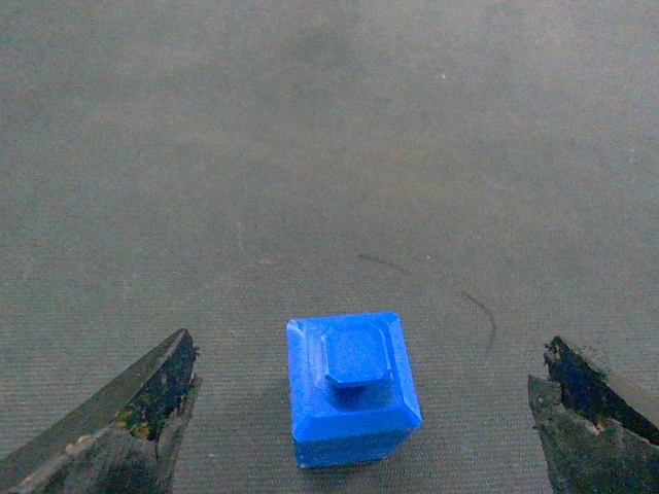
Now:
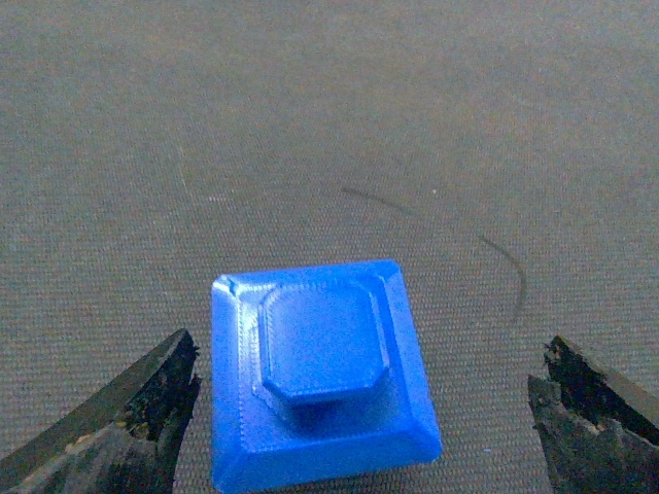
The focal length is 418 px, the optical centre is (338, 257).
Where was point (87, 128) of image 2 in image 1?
[170, 207]
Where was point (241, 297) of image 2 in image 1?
[307, 333]
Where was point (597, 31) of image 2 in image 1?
[560, 127]
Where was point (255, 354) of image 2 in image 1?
[317, 364]
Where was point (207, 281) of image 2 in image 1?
[262, 323]
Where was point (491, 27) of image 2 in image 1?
[475, 124]
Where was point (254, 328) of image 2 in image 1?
[316, 350]
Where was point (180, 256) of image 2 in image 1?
[242, 304]
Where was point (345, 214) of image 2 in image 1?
[361, 274]
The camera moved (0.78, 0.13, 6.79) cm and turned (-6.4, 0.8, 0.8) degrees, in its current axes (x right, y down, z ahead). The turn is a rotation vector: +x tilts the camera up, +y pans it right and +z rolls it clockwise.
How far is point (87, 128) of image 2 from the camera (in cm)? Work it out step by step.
In image 1: (170, 207)
Lens distortion: small
Corrected for the turn = (170, 207) rotated by (6.4, -0.8, -0.8) degrees = (159, 161)
Disparity in x = 159 - 87 = 72 px
Pixels from centre = 159 - 338 = -179 px
Depth = (focal length * move right - pixels from centre * move ahead) / disparity = (418 * 0.78 - (-179) * 6.79) / 72 = (326.04 - (-1215.41)) / 72 = 1541.45 / 72 = 21.4 cm
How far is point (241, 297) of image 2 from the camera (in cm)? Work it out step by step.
In image 1: (307, 333)
Lens distortion: small
Corrected for the turn = (307, 333) rotated by (6.4, -0.8, -0.8) degrees = (302, 286)
Disparity in x = 302 - 241 = 61 px
Pixels from centre = 302 - 338 = -36 px
Depth = (focal length * move right - pixels from centre * move ahead) / disparity = (418 * 0.78 - (-36) * 6.79) / 61 = (326.04 - (-244.44)) / 61 = 570.48 / 61 = 9.4 cm
